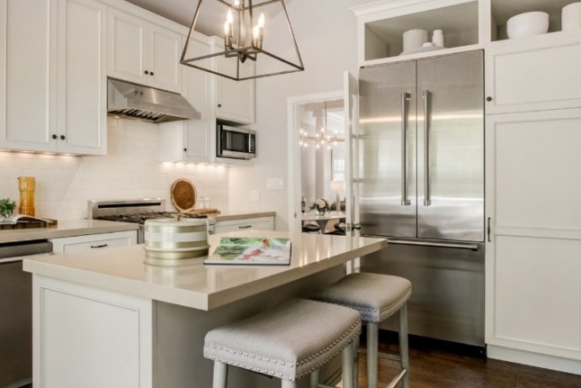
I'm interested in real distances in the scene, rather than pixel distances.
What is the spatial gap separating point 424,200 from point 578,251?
97 centimetres

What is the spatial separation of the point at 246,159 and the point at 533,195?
2.68m

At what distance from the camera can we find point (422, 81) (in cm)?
318

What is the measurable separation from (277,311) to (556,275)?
2097mm

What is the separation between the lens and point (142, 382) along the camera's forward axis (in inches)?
54.9

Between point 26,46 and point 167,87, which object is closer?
point 26,46

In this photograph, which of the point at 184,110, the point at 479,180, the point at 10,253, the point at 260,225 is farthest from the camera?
the point at 260,225

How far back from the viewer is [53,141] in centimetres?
295

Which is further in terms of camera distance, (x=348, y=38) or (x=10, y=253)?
(x=348, y=38)

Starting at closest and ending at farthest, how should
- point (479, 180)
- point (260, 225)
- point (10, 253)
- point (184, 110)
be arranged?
point (10, 253), point (479, 180), point (184, 110), point (260, 225)

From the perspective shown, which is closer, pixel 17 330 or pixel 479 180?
pixel 17 330

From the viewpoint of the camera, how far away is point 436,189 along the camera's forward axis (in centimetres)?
313

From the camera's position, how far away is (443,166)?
310 cm

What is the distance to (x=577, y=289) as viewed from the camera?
274 centimetres

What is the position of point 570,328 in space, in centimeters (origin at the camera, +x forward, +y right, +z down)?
(276, 174, 83)

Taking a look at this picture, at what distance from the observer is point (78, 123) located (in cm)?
311

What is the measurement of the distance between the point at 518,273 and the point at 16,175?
11.2 ft

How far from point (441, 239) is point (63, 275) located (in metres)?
2.44

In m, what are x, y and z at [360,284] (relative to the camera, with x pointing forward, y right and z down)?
(2.00, 0.31, 0.40)

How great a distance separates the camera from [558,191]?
2.77m

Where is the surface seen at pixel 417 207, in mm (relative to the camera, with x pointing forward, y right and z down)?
(3196, 916, 95)

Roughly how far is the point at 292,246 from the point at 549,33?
2228 mm

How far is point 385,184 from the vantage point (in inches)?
131
